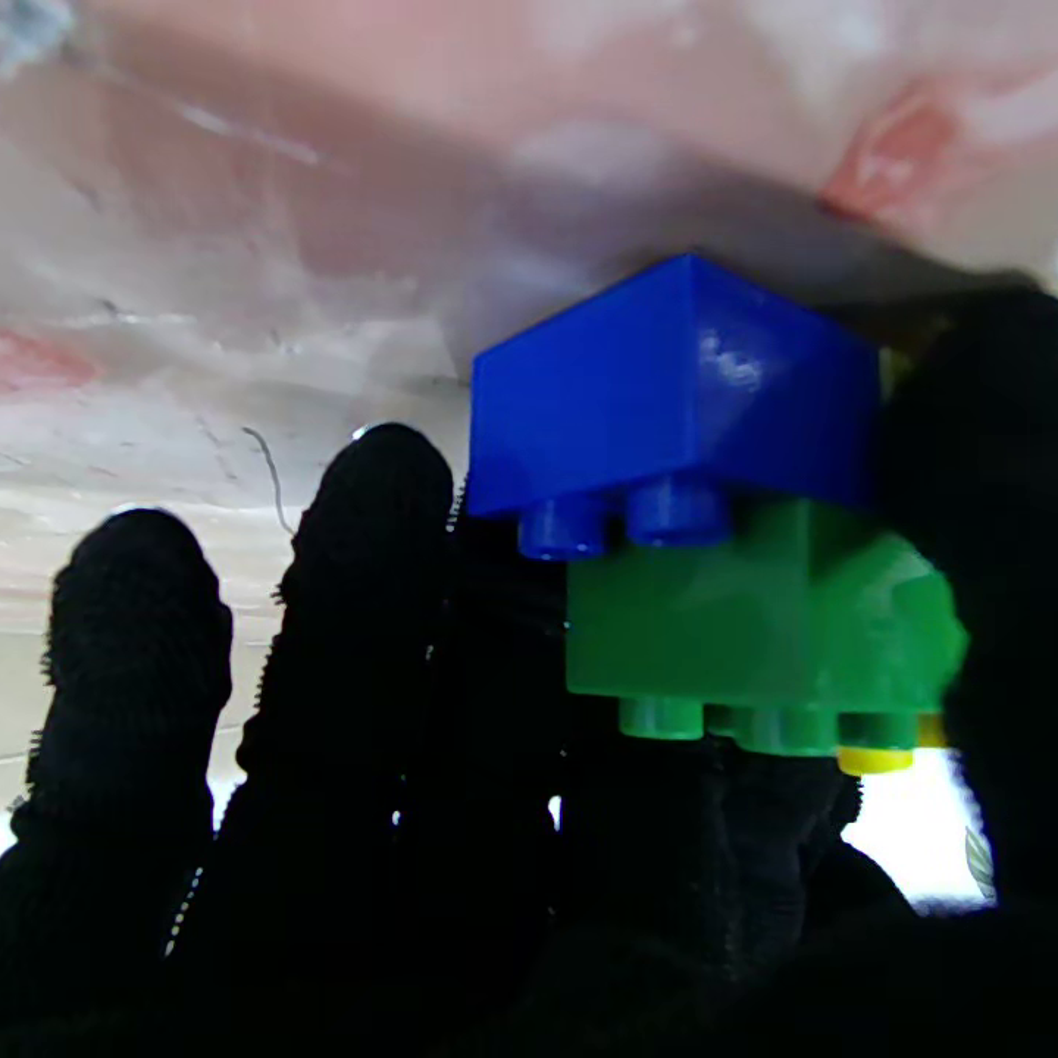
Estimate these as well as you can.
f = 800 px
What would you say the width of the blue brick @ x=684, y=398 is? -> About 2.5 centimeters.
Estimate how far from the lens the green brick @ x=789, y=626 is. -> About 7.3 centimeters.
how long is the blue brick @ x=684, y=398 -> About 4.1 centimeters.
Distance from the blue brick @ x=684, y=398 to the green brick @ x=789, y=626? -> About 2.3 centimeters.
